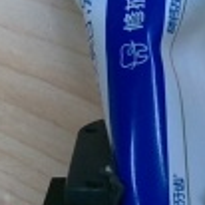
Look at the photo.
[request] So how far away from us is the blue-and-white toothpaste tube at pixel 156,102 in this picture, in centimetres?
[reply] I'd say 7.7 centimetres.
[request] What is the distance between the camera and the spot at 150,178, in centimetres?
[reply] 7.5 centimetres, roughly.
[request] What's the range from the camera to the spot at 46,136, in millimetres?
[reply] It's about 119 millimetres away.
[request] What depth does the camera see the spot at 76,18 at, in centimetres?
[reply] I'd say 12.6 centimetres.
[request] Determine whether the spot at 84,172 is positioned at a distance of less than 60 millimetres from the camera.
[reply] no
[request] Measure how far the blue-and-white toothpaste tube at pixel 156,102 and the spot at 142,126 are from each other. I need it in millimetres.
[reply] That's roughly 5 millimetres.
